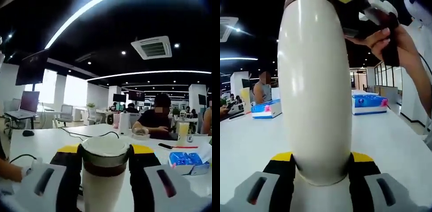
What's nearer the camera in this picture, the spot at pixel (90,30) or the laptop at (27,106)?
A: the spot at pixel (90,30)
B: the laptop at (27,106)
B: the laptop at (27,106)
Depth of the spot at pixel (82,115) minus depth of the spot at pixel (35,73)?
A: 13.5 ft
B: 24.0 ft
A: 13.5 ft
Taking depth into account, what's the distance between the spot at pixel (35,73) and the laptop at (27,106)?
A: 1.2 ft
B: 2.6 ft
A: 1.2 ft
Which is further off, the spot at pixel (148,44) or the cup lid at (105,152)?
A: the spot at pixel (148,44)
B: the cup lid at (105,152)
A: the spot at pixel (148,44)
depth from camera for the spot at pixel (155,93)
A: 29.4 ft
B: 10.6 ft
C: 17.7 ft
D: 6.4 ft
C: 17.7 ft
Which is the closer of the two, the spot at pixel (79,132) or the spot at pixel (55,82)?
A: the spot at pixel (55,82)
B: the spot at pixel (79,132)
B: the spot at pixel (79,132)
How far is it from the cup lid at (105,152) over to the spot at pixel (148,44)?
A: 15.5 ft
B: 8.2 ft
B: 8.2 ft
